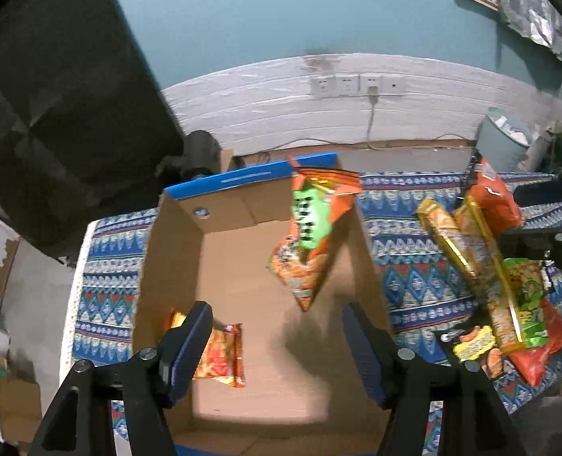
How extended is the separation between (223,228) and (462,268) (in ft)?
1.16

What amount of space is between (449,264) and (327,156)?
22.6 cm

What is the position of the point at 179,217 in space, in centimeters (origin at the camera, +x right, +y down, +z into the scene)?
(-13.9, -1.6, 31.6)

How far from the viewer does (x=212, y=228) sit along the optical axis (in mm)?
367

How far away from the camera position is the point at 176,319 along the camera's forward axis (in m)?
0.24

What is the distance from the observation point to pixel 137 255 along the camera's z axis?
0.37 meters

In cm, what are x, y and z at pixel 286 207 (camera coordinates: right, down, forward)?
(0.7, -2.8, 33.8)

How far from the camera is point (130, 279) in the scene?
0.36m

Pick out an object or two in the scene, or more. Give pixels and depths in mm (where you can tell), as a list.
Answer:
- patterned blue mat [397, 260]: 287 mm
- dark chair [199, 153]: 772 mm
- blue-edged cardboard box [261, 371]: 251 mm
- small red-yellow snack bag [220, 355]: 237 mm
- large orange-green chip bag [309, 235]: 230 mm
- pale bin [505, 140]

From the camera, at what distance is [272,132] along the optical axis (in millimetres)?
889

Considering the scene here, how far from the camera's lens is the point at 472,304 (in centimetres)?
24.9

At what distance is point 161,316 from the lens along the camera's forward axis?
9.28 inches

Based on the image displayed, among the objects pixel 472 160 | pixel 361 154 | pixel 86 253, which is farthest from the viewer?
pixel 361 154

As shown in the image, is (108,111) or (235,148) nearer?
(108,111)

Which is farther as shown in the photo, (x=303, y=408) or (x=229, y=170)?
(x=229, y=170)

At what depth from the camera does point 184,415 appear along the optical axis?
0.692ft

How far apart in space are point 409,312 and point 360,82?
757 millimetres

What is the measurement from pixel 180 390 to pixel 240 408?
0.22 metres
